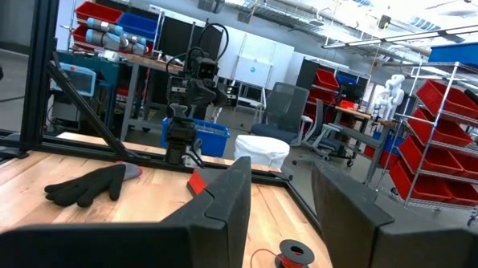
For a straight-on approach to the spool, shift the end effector 5.8 centimeters to the right and 33.9 centimeters down.
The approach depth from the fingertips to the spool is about 27.7 centimeters.
